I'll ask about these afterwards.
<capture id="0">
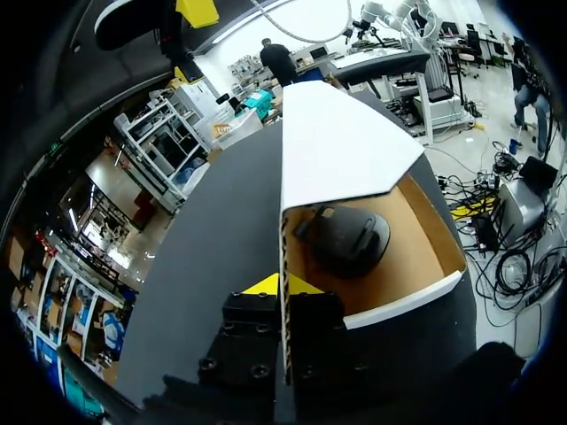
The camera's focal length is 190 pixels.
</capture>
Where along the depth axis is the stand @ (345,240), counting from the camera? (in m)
Somewhere near 0.17 m.
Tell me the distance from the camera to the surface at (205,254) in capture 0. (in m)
Estimated at 0.32 m.
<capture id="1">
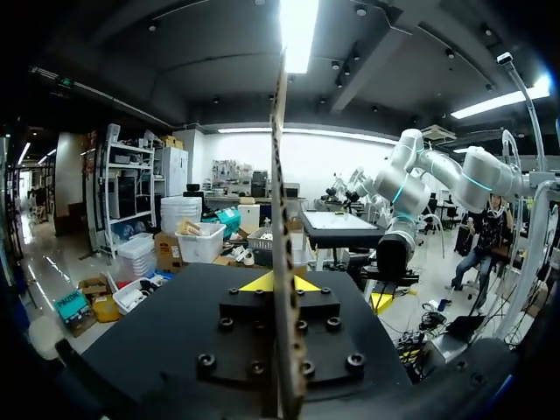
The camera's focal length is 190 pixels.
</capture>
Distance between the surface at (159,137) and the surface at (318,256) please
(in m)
Close to 4.10 m.
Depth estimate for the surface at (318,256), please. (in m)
The camera is 1.35 m from the surface at (318,256).
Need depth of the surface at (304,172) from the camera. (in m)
The surface at (304,172) sits about 4.97 m away.
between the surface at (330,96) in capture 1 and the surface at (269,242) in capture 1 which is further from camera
The surface at (330,96) in capture 1 is deeper.
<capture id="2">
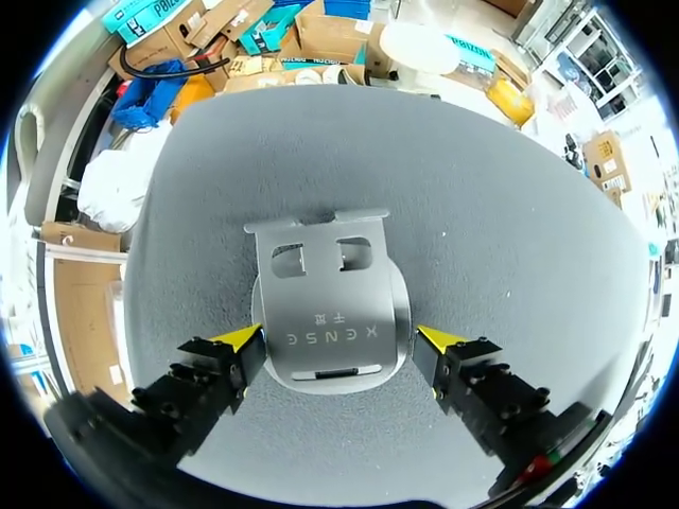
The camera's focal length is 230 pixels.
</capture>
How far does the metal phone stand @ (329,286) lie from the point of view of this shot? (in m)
0.10 m or so.
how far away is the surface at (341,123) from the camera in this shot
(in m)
Roughly 0.12 m.
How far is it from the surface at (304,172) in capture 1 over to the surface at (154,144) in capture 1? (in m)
roughly 3.85 m
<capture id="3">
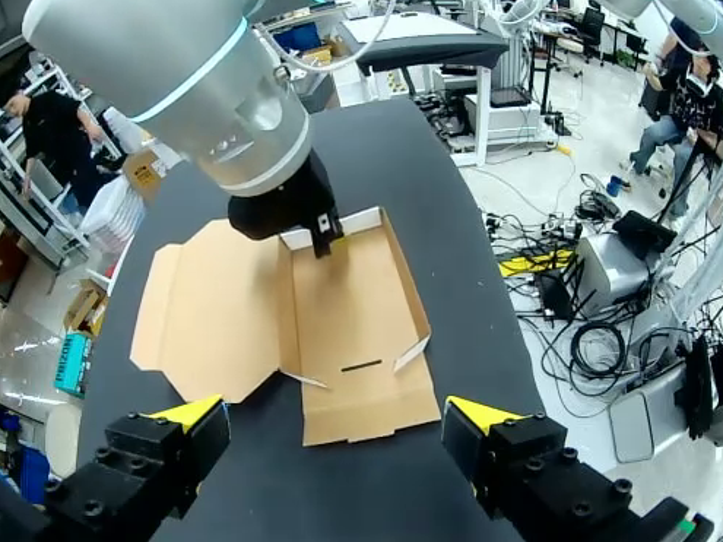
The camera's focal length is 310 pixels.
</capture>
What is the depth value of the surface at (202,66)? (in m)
About 0.12 m.
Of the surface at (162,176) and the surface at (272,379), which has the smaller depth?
Should be the surface at (272,379).
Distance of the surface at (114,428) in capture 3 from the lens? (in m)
Maybe 0.06 m.
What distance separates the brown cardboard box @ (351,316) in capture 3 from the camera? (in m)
Around 0.35 m.
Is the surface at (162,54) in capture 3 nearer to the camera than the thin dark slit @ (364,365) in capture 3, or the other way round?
The surface at (162,54) in capture 3, it seems.
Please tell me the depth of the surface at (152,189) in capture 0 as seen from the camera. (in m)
Depth: 2.68 m.
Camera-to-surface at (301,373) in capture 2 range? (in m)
About 0.09 m.
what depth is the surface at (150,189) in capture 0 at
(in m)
Depth: 2.66 m.
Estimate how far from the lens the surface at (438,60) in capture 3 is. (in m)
1.06 m from the camera.
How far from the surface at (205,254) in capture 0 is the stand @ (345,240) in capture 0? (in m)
The distance is about 0.26 m.
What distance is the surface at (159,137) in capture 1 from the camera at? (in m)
Around 3.32 m.
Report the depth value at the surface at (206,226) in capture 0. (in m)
It's about 0.38 m away.
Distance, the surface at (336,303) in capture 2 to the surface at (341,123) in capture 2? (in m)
Somewhere around 0.10 m.
